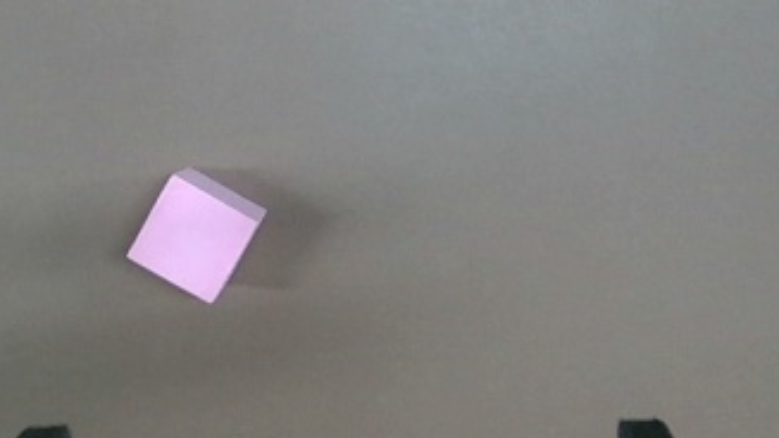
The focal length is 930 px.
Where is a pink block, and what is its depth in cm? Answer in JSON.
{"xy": [196, 236], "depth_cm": 58.2}
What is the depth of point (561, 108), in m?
0.65
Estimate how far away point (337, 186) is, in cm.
64.5
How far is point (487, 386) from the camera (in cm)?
65.3
